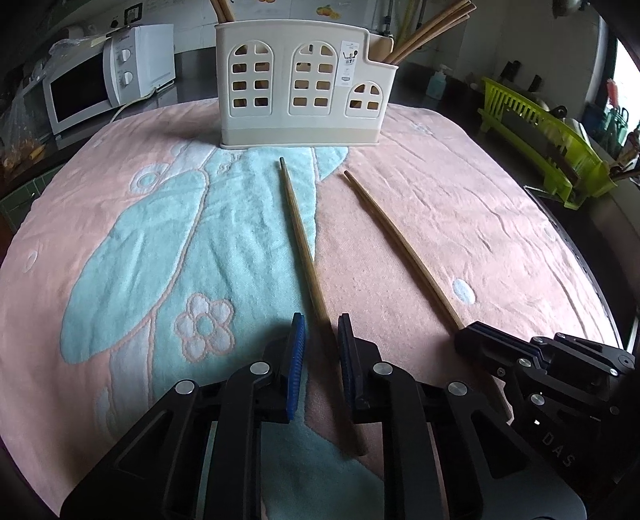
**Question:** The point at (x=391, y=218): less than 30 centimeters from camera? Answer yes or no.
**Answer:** yes

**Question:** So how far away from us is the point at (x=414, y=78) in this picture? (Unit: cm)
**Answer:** 83.5 centimeters

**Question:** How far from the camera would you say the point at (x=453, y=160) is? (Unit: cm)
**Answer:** 30.1 centimeters

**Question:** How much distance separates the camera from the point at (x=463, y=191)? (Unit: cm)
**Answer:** 24.6 centimeters

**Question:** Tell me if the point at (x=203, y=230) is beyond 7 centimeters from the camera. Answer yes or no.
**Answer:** yes

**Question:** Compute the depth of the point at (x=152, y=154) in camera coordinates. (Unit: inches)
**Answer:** 8.9 inches

